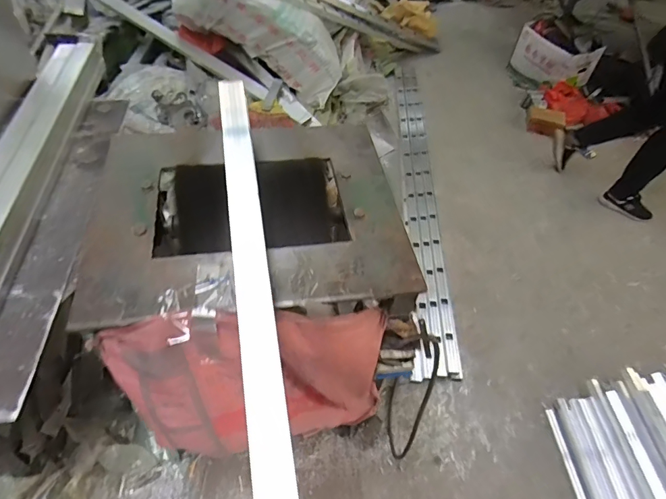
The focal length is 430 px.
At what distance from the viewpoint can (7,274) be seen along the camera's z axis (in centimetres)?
82.8

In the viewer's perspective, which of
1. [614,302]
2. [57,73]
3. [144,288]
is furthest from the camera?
[614,302]

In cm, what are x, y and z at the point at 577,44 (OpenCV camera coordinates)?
(130.5, -109.1, 226.6)

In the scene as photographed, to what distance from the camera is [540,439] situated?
1247mm

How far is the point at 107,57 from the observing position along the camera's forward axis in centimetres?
202.1

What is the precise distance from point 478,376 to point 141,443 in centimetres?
102.7

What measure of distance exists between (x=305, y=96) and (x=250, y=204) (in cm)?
140.6

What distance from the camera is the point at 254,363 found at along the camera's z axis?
1.812ft

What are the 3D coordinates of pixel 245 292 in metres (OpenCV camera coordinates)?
(-0.125, 0.062, 0.604)

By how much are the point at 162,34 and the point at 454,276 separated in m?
1.646

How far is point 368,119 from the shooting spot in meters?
2.170

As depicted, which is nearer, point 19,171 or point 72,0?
point 19,171

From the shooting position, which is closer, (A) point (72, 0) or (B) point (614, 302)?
(B) point (614, 302)

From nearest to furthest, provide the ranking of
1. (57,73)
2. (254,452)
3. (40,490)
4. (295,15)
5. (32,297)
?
1. (254,452)
2. (32,297)
3. (40,490)
4. (57,73)
5. (295,15)

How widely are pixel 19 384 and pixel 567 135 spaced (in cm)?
215.0

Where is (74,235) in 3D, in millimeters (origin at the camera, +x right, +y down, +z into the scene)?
(-569, -30, 935)

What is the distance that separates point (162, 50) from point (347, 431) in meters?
1.900

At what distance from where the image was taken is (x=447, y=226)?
5.846 feet

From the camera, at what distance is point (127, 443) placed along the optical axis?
1139mm

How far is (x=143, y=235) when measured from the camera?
76.8 centimetres

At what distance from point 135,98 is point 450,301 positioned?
139.3 centimetres

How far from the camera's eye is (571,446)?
1.209m
